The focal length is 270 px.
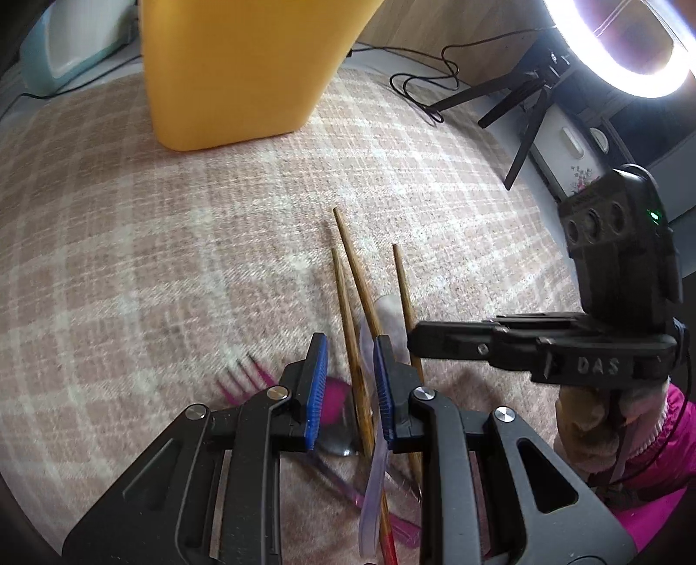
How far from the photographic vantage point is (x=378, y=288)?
165mm

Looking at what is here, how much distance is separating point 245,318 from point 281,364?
2.9 cm

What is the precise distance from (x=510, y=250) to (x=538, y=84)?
22.3 centimetres

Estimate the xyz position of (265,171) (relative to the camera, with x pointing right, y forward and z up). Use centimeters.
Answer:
(-5.4, 16.0, 6.7)

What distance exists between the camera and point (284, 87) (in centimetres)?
12.7

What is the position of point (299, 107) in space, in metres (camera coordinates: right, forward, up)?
(-0.034, 0.153, 0.113)

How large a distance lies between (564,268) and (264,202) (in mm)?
413

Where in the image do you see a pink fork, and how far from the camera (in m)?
[248,378], 0.116 m

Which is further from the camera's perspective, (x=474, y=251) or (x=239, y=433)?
(x=474, y=251)

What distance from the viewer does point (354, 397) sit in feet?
0.422

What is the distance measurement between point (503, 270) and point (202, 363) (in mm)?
259

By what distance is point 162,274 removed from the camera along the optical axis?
0.373 feet

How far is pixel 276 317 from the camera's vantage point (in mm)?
133

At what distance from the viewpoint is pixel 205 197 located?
0.137 meters

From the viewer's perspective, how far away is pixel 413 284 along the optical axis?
0.583ft

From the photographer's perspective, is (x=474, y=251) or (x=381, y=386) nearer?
(x=381, y=386)

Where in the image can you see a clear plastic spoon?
[374,478]

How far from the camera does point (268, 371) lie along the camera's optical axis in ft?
0.399

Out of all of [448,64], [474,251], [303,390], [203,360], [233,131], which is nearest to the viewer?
[303,390]
